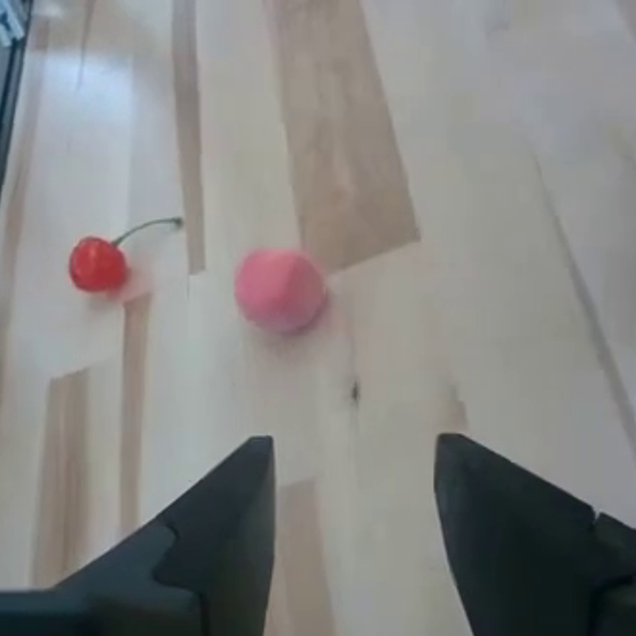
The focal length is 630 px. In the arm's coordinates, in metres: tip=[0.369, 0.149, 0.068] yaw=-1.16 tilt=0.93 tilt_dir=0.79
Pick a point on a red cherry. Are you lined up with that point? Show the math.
Red cherry: at (95, 261)
Going straight down, the gripper lands at: (466, 539)
Gap right in the image: about -0.141 m
Gap up in the image: about 0.127 m
Image right, in the arm's axes = (cos(yaw), sin(yaw)) = (cos(-1.16), sin(-1.16)) = (0.399, -0.917)
Image up, in the arm's axes = (-sin(yaw), cos(yaw)) = (0.917, 0.399)
Move = gap right * image right + gap up * image up = -0.141 * (0.399, -0.917) + 0.127 * (0.917, 0.399) = (0.060, 0.180) m
Target = tip + move = (0.369, 0.149) + (0.060, 0.180) = (0.429, 0.329) m
Length of the move = sqrt(0.060^2 + 0.180^2) = 0.190 m
Lined up (within 0.02 m)? 0.190 >= 0.02, so no
